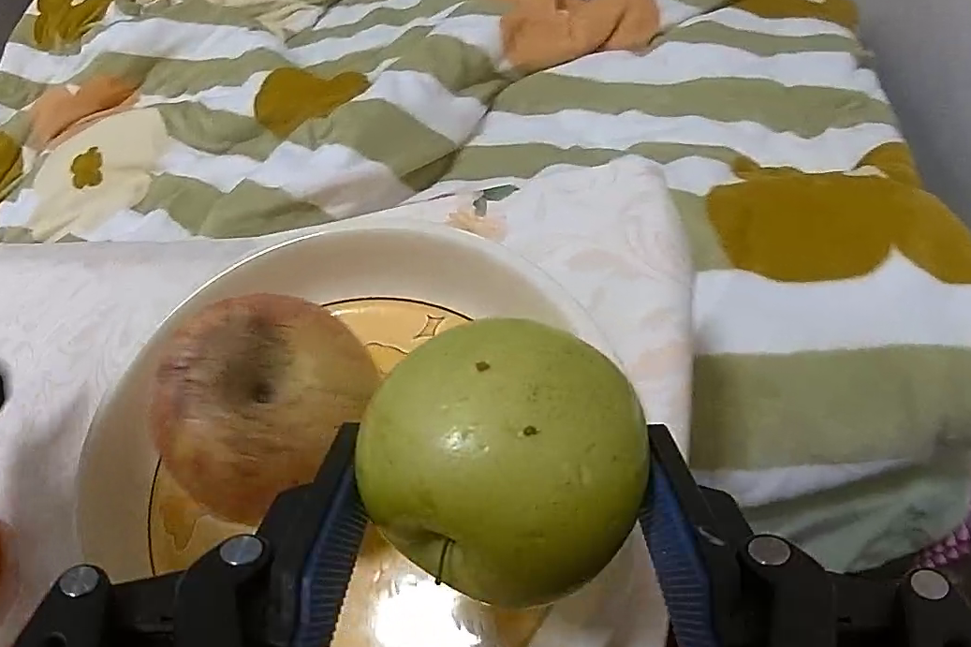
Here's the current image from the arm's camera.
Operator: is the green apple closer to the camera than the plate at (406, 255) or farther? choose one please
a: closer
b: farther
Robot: a
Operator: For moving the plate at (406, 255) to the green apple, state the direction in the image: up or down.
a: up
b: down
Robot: b
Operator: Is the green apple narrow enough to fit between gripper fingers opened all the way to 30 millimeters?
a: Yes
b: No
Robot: b
